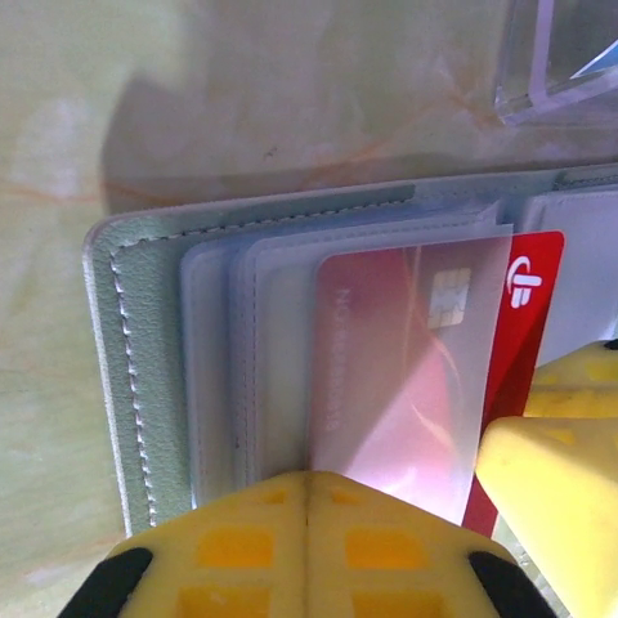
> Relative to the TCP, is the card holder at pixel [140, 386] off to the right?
Nope
